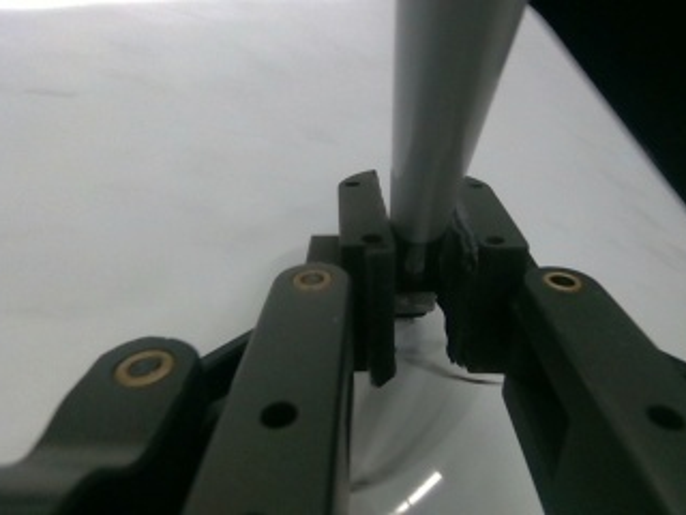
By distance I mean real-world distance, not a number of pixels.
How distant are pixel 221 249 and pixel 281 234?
0.049 feet

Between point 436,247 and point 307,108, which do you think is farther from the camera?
point 307,108

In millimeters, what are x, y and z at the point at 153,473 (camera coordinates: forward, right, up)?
(51, -20, -23)

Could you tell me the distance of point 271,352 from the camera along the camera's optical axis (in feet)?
0.205

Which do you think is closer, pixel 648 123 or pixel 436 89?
pixel 436 89

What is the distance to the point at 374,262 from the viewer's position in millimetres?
82

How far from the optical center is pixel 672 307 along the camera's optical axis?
15.3cm

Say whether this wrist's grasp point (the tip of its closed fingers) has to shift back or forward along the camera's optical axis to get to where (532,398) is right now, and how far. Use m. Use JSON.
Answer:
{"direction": "back", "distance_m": 0.032}

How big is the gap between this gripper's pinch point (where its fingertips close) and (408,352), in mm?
28

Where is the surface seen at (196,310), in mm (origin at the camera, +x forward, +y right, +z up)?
(102, -31, -11)

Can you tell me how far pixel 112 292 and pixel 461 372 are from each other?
8.1 cm

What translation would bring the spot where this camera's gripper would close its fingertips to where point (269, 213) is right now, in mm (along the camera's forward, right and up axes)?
(10, -31, 6)

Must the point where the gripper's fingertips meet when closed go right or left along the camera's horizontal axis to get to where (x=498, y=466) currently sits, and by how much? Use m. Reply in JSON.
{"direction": "right", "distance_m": 0.024}

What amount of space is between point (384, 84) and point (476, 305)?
0.095m

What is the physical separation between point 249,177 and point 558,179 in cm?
11.0

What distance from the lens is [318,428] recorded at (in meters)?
0.051

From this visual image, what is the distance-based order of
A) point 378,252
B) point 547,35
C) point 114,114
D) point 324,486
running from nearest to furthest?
point 324,486 → point 378,252 → point 114,114 → point 547,35

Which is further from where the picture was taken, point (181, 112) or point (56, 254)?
point (181, 112)

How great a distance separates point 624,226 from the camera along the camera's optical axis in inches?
6.44

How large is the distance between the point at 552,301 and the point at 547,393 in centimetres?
1.5

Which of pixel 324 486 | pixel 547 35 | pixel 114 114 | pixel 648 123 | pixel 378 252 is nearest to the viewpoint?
pixel 324 486

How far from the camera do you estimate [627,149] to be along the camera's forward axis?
0.187 metres

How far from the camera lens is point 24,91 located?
0.361 ft

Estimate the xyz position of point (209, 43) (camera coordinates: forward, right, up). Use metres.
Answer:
(0.134, -0.037, 0.060)

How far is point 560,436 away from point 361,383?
0.158ft

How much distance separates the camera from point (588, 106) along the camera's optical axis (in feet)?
0.623

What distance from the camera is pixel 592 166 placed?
0.173 metres
